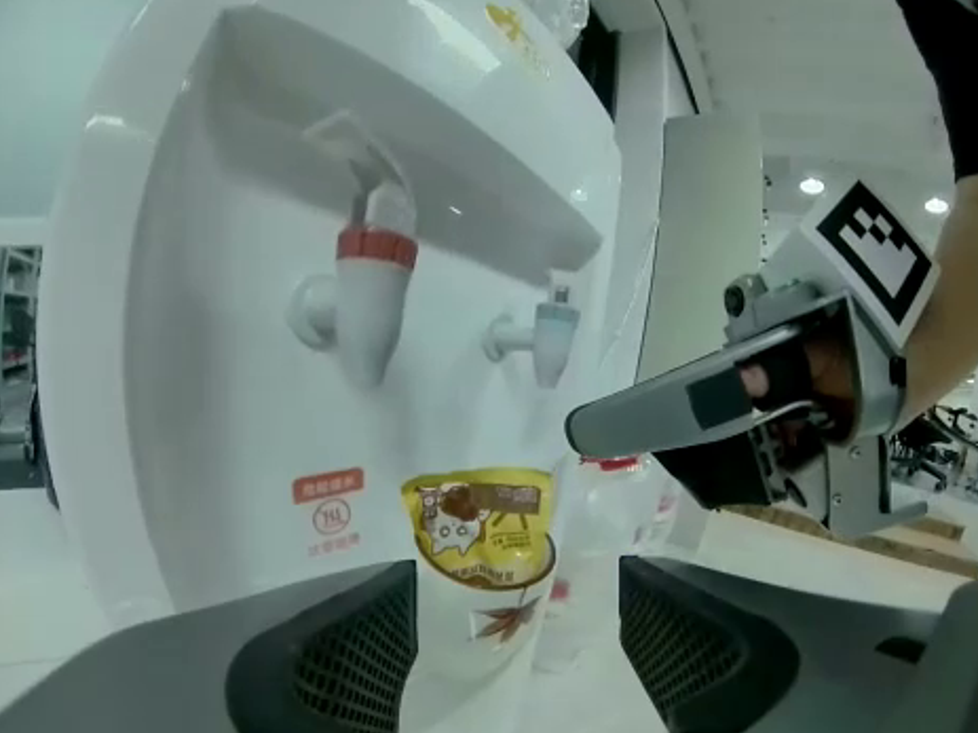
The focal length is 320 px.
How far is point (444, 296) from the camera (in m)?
0.172
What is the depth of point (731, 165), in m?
1.014
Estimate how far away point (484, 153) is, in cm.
13.1
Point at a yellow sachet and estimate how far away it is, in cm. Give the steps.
Location: (480, 527)
Endpoints: (415, 537), (547, 523)
Size in the image = √((547 − 415)² + (537 − 523)²) = 133 px
Physical size ≈ 7.5 cm
Depth = focal length × physical size / size in the image = 320 × 7.5 / 133 = 18.0 cm
